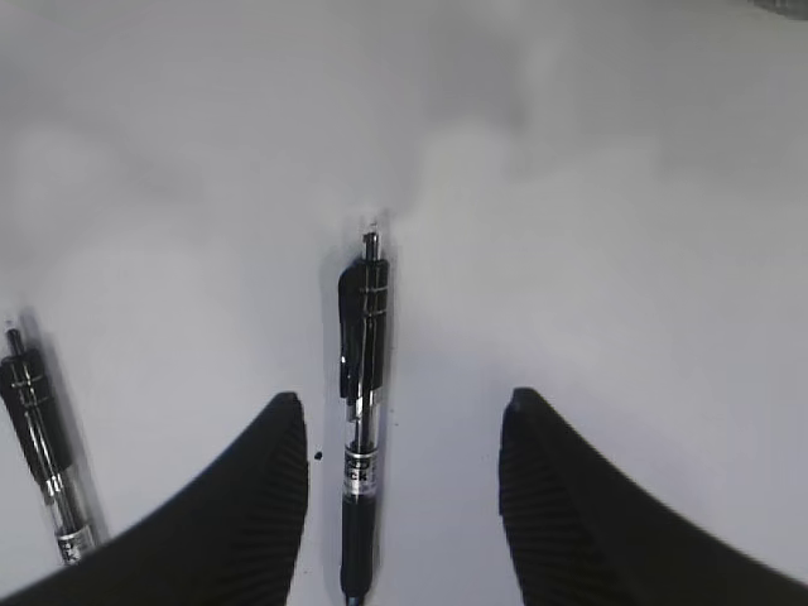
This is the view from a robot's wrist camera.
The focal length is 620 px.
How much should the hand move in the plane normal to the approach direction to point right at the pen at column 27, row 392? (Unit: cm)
12.1 centimetres left, 4.5 centimetres down.
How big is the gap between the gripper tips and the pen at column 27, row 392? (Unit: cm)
15.0 centimetres.
